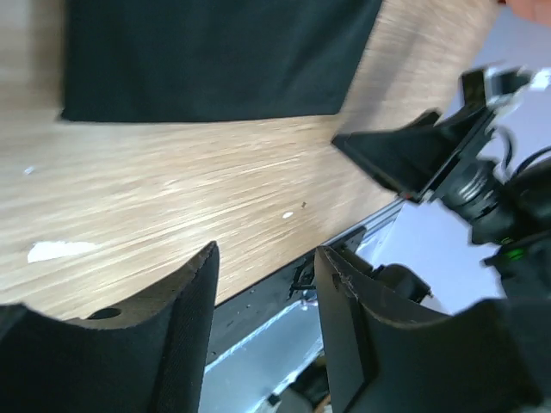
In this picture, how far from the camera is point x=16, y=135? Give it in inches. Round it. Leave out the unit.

6

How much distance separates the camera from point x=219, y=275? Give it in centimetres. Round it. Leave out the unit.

34

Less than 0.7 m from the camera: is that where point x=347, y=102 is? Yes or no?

Yes.

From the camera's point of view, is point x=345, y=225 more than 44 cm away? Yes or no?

Yes.

